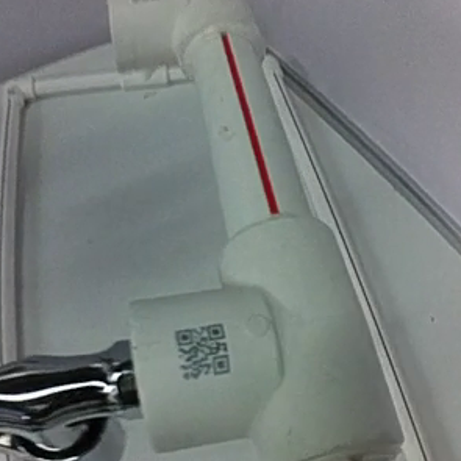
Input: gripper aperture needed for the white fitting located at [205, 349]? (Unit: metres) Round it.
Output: 0.03 metres.
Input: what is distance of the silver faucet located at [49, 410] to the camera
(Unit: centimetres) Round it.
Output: 12 centimetres.
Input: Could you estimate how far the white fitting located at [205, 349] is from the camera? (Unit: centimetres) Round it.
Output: 11 centimetres.
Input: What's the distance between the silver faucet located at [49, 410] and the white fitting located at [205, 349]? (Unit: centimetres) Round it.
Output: 4 centimetres.
